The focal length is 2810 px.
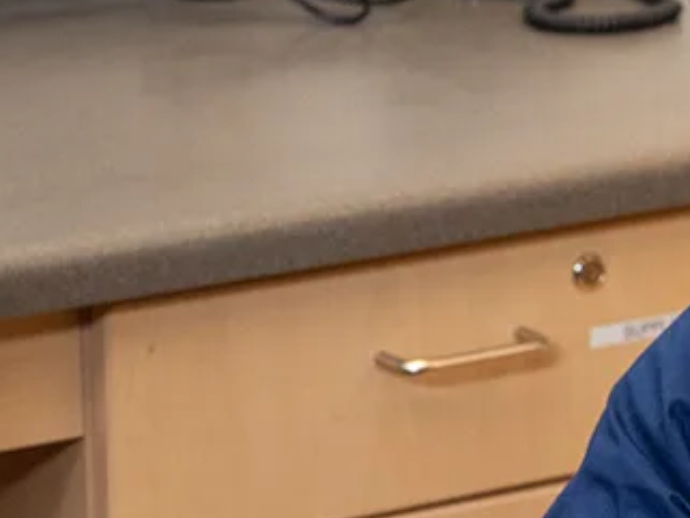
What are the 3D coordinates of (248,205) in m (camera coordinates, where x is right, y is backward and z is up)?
(-0.06, -1.70, 0.03)

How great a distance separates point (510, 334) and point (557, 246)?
6 centimetres

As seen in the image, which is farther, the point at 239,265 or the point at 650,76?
the point at 650,76

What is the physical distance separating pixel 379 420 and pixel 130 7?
23.4 inches

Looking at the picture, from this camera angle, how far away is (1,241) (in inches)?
63.8

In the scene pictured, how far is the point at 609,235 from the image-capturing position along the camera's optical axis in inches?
71.9

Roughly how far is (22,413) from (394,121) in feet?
1.19

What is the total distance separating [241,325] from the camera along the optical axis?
5.61ft

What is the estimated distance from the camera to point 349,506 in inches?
70.7

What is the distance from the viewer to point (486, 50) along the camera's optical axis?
2.10m

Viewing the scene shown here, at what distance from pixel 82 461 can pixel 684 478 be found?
0.52 metres

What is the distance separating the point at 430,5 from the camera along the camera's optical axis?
7.40 feet

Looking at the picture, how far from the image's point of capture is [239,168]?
179cm

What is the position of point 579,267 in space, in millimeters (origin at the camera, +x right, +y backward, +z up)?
(146, -1820, -6)

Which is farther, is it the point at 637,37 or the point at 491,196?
the point at 637,37

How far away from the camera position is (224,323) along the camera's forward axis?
170 centimetres

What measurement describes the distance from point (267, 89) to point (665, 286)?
322 mm

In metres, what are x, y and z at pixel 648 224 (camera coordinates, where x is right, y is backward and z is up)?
(0.19, -1.84, 0.02)

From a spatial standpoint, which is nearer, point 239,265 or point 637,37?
point 239,265

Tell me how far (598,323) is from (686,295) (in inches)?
2.8

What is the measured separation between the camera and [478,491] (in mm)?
1853
